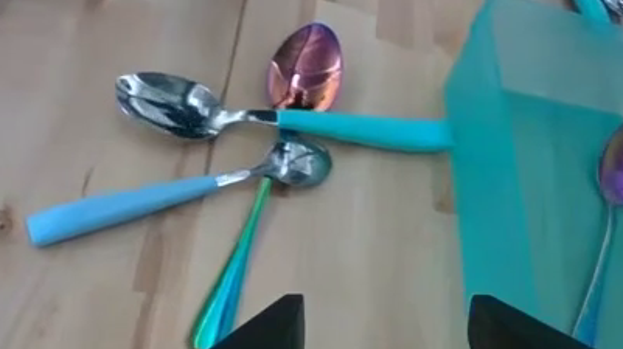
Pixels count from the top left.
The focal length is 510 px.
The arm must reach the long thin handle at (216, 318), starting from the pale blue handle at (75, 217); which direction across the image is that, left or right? right
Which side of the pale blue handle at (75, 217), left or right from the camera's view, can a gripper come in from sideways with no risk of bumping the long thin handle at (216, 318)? left
